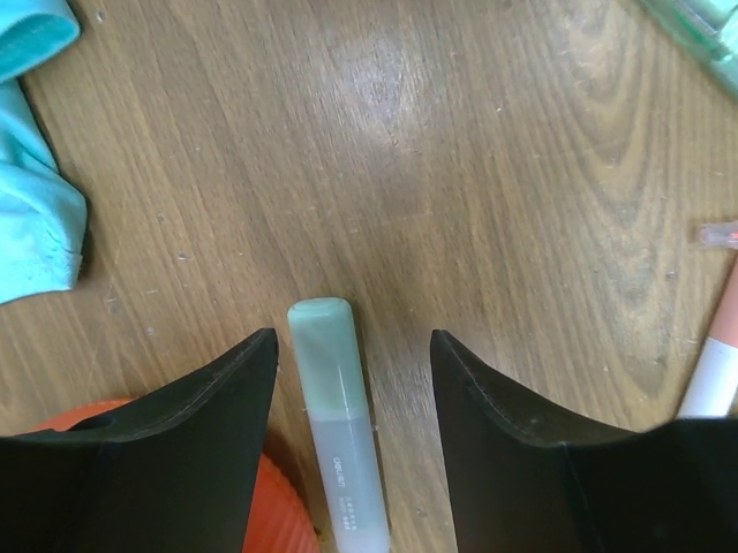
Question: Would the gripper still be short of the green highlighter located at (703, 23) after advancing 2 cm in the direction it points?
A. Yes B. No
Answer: A

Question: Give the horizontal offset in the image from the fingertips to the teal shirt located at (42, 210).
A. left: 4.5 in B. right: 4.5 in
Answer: A

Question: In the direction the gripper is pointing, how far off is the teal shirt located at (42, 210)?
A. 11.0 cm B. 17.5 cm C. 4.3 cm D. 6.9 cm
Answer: C

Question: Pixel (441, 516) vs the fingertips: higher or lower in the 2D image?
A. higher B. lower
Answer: B

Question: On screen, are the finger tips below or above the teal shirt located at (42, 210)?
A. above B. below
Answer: B

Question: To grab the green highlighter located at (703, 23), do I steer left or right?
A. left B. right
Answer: B

